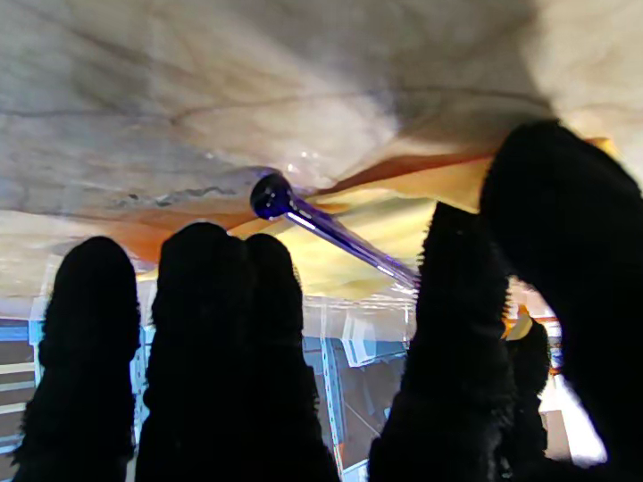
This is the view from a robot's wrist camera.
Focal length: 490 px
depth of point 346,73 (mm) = 74
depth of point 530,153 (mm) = 83
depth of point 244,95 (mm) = 78
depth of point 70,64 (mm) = 67
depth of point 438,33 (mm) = 67
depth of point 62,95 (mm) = 74
